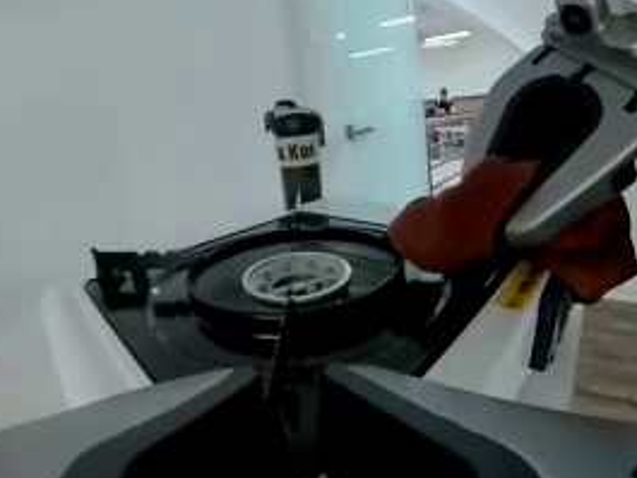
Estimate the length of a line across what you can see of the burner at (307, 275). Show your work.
Real size ≈ 6.5 cm
Edges: (243, 285), (352, 269)
Apparent size = √((352 − 243)² + (285 − 269)²) = 110 px
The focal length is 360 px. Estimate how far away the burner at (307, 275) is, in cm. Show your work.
Depth = focal length × real size ÷ apparent size = 360 × 6.5 ÷ 110 = 21.3 cm
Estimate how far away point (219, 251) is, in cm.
26.4
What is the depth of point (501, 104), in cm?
19.5
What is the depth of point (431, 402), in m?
0.07
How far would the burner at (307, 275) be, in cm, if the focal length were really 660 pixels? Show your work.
Depth = focal length × real size ÷ apparent size = 660 × 6.5 ÷ 110 = 39.0 cm
